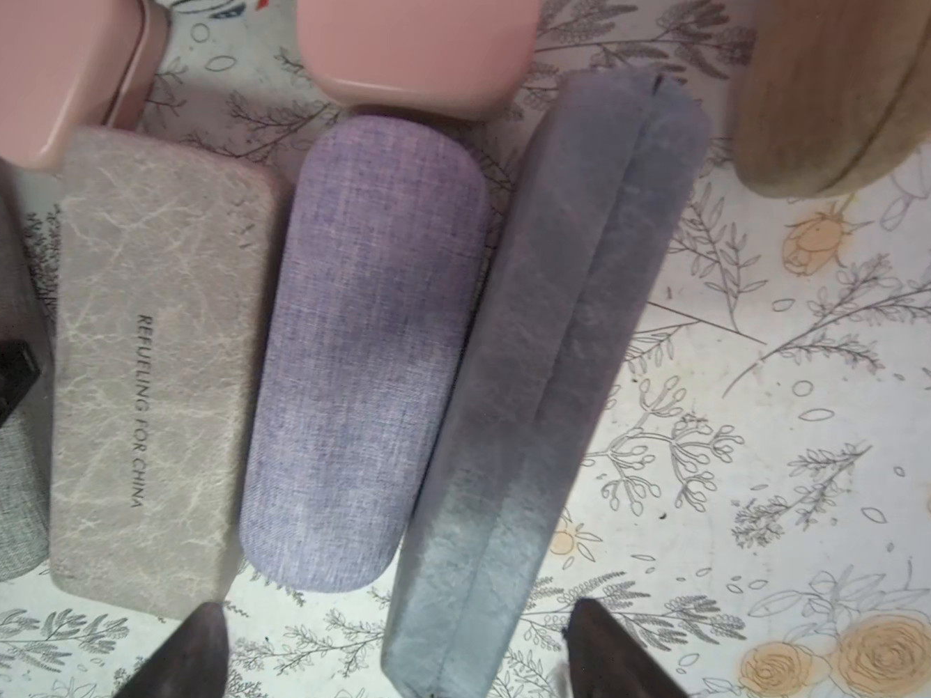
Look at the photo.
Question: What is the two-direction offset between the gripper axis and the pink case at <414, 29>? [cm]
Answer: 0.4 to the right; 11.0 up

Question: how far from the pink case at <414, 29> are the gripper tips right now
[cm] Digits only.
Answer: 15.2

